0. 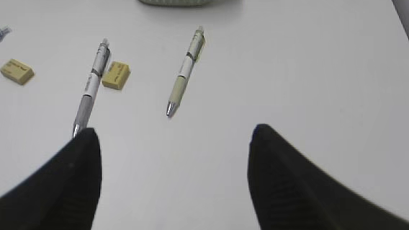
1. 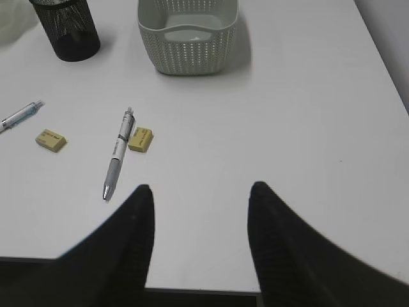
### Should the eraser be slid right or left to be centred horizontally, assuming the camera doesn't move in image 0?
Right

